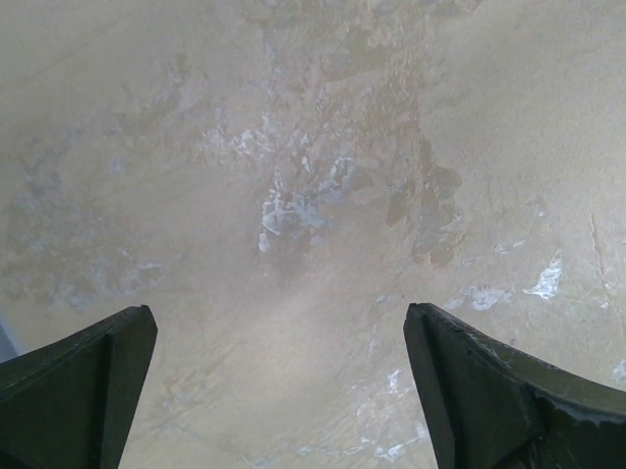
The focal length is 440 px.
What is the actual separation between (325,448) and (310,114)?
0.210 metres

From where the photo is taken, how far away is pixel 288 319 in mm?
274

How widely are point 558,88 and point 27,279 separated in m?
0.353

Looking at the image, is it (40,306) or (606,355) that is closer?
(606,355)

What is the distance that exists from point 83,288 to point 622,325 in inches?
13.14

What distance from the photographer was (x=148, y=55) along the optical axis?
26.9 centimetres

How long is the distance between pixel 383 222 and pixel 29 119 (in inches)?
9.43

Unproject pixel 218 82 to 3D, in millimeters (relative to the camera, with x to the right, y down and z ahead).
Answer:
(-58, -92, 266)

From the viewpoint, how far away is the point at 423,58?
0.251 meters

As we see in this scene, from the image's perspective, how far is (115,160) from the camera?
27.8 centimetres

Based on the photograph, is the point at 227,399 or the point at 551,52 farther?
the point at 227,399

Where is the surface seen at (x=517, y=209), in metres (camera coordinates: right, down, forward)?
(0.117, -0.015, 0.252)

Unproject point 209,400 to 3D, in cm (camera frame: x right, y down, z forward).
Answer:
(-6.9, 11.0, 28.5)

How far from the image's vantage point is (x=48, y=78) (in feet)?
0.913

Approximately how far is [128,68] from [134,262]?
12.3 centimetres

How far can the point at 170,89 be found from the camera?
0.883ft

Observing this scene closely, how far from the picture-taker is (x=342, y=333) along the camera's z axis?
27.1 cm

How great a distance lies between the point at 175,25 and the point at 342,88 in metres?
0.110

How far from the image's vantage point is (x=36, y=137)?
28.3 cm

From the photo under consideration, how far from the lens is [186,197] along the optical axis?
274 mm
